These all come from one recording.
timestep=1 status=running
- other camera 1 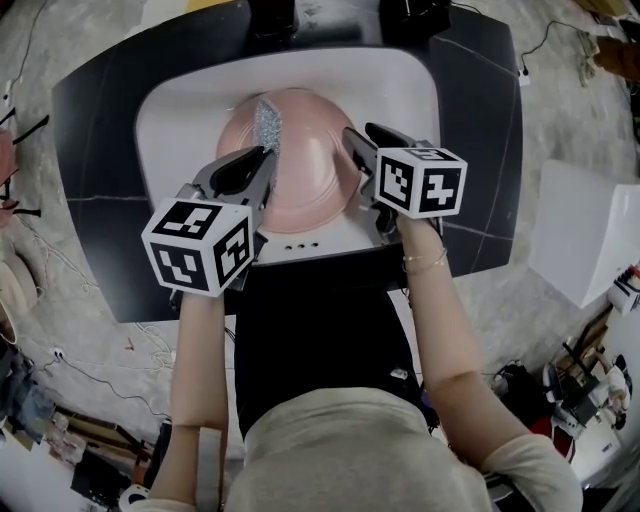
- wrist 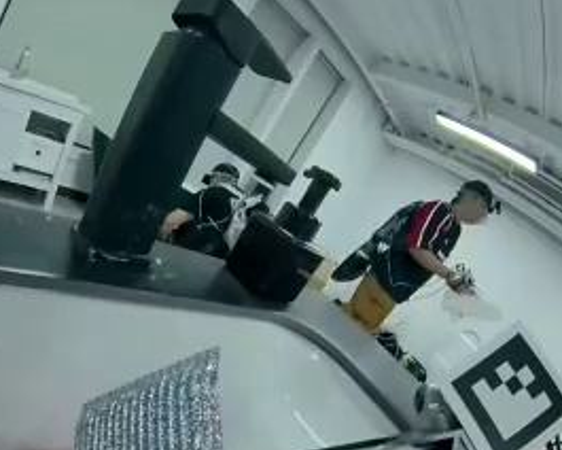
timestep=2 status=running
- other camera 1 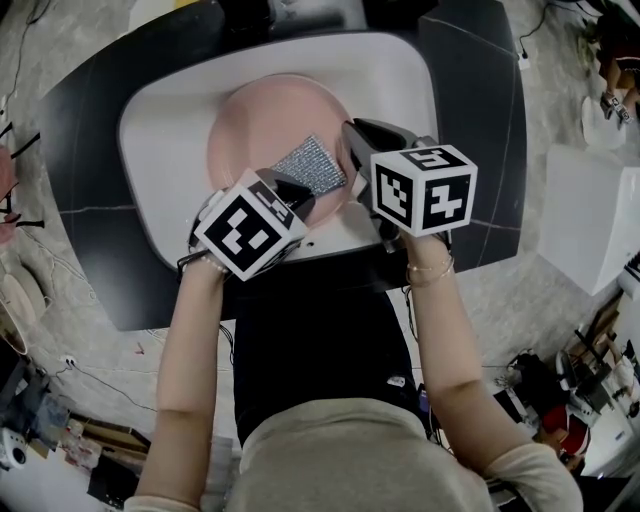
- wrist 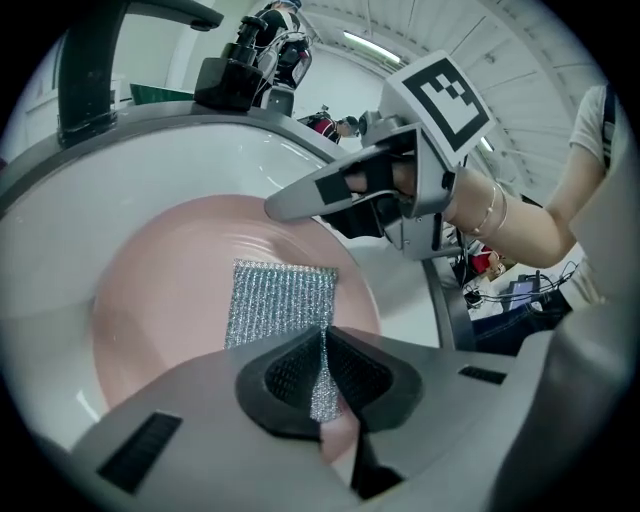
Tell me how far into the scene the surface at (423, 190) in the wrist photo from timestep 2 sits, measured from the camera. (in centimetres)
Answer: 7.6
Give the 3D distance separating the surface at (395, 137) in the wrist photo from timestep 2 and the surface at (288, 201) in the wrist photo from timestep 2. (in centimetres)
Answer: 8.6
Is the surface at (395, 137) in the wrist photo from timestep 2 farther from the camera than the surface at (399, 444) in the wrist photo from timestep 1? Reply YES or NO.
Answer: NO
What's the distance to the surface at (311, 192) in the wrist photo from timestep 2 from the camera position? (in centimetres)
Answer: 10.5
